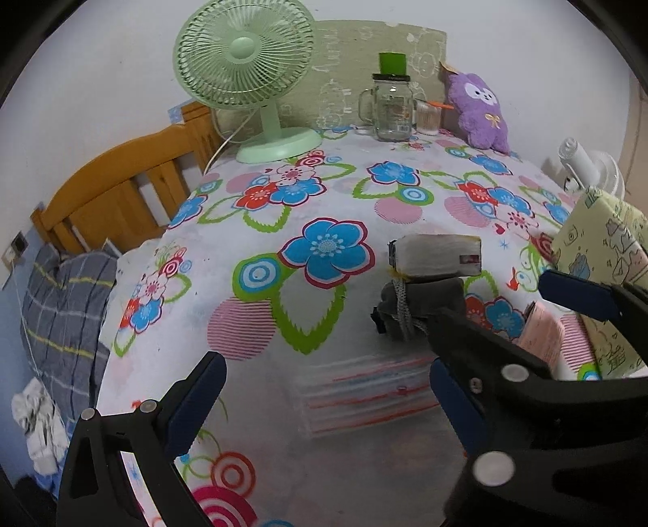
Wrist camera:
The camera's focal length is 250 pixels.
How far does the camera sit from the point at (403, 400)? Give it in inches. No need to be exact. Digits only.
5
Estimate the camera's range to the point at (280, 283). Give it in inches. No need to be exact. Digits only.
8
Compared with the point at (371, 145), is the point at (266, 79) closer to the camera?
Yep.
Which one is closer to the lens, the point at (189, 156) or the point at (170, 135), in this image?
point at (170, 135)
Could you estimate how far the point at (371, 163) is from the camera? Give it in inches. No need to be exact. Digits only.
14
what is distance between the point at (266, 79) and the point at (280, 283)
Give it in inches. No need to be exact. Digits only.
12
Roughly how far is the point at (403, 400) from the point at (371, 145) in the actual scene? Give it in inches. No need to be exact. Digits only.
17
